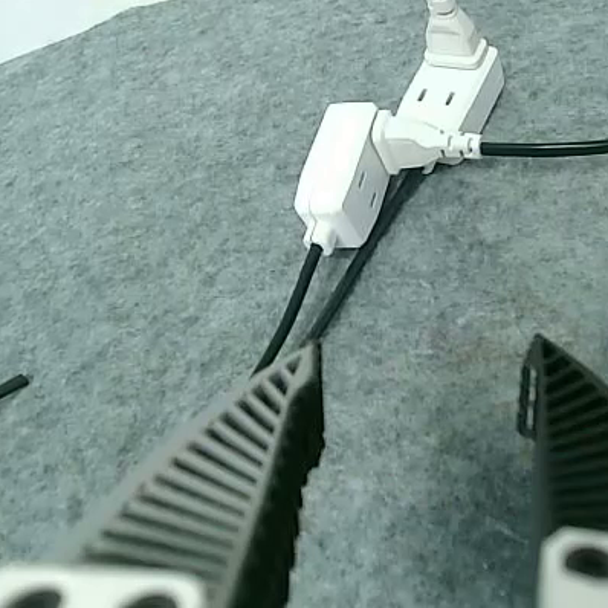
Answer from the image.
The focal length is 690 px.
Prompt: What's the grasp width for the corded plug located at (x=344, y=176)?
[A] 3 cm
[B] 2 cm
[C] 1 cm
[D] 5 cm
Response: A

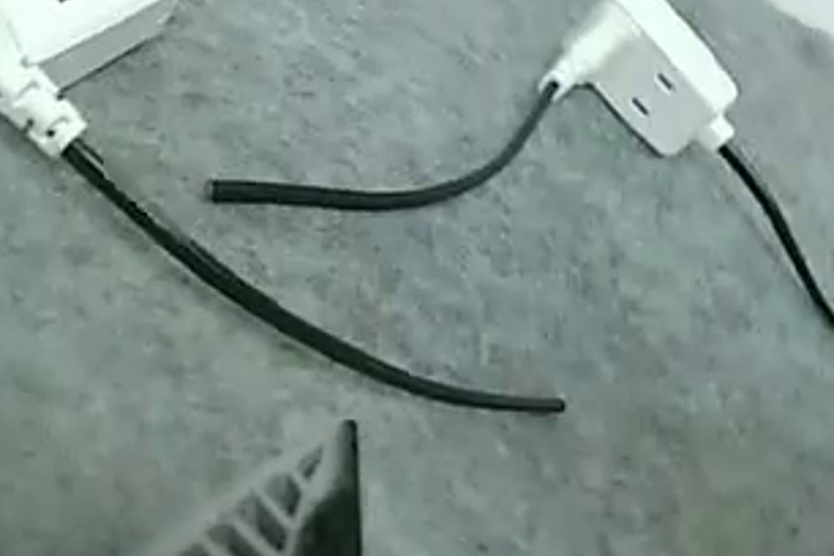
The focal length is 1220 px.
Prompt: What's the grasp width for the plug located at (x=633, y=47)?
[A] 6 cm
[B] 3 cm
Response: B

